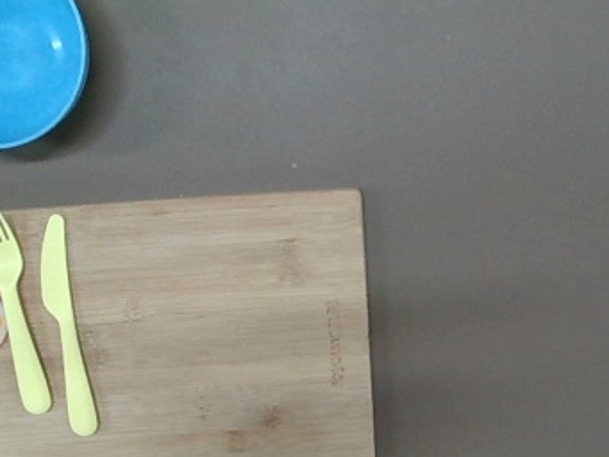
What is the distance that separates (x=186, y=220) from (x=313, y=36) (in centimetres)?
16.5

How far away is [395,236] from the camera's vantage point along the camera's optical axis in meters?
0.538

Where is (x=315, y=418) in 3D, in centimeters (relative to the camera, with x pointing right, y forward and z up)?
(0.9, 54.1, -15.2)

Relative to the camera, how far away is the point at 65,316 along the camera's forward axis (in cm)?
53.1

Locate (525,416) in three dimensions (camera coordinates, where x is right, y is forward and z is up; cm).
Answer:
(18.2, 55.1, -15.5)

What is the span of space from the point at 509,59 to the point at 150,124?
27.3 cm

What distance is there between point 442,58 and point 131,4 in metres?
0.231

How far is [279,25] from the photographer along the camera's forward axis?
525 millimetres

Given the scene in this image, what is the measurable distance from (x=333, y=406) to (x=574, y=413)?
0.657ft

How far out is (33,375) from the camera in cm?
53.3

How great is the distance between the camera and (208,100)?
20.91 inches

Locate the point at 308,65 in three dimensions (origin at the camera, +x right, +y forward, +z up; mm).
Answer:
(3, 527, 120)

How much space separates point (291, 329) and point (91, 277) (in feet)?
0.516

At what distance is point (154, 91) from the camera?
1.742 ft

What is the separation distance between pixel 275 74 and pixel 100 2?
13.7cm

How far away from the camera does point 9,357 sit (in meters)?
0.537

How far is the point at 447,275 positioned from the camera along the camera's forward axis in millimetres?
541

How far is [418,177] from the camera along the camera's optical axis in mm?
534
